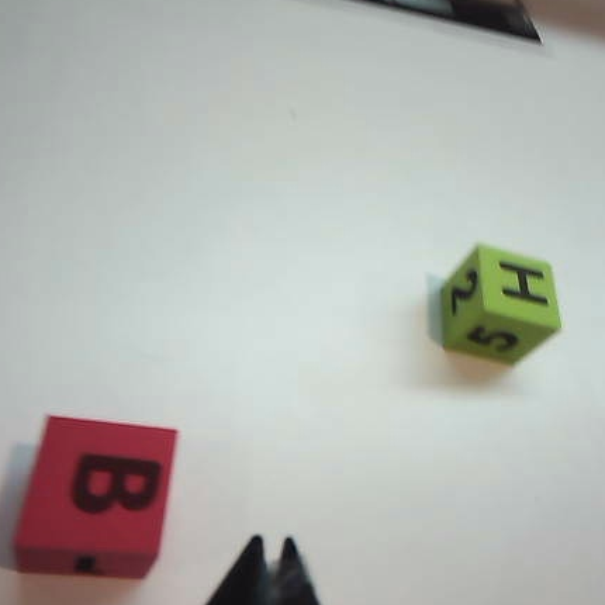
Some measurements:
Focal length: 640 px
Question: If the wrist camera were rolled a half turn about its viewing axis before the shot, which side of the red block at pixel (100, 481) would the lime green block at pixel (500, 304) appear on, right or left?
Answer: left

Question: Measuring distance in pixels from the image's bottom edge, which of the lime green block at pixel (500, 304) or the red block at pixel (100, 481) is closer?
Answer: the red block

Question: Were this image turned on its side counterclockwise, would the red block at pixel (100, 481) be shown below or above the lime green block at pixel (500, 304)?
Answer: below

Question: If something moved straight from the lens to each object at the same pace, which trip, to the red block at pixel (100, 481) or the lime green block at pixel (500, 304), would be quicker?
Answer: the red block

